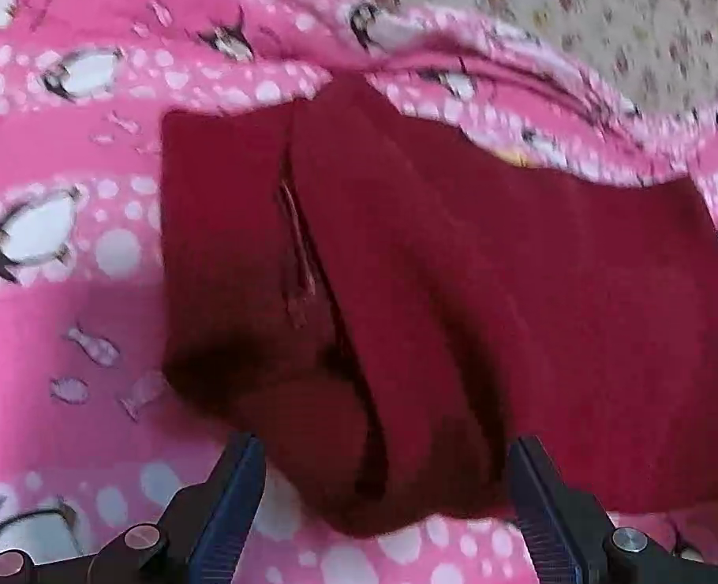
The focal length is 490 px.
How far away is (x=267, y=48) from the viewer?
0.33 meters

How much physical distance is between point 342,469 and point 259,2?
0.32 meters

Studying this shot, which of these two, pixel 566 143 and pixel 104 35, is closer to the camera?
pixel 104 35

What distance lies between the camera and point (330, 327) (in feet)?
0.56

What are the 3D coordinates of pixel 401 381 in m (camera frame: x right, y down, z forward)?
(0.014, 0.031, 0.165)

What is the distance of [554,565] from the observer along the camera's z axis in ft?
0.24

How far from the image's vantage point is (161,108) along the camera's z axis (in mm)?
262

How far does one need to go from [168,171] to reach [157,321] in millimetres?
73

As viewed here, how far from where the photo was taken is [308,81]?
32.8 cm

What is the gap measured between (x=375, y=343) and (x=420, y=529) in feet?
0.23

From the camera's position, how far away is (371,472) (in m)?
0.15

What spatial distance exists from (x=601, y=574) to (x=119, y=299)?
178 millimetres

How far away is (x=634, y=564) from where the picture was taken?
6.1 cm

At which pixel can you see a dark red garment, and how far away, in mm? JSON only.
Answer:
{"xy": [455, 302], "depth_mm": 187}

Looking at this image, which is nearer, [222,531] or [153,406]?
[222,531]

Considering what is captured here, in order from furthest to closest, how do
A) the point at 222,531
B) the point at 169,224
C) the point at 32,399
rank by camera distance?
1. the point at 169,224
2. the point at 32,399
3. the point at 222,531

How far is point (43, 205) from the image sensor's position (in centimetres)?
18.7

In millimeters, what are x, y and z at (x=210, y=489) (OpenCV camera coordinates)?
(-30, 39, 89)
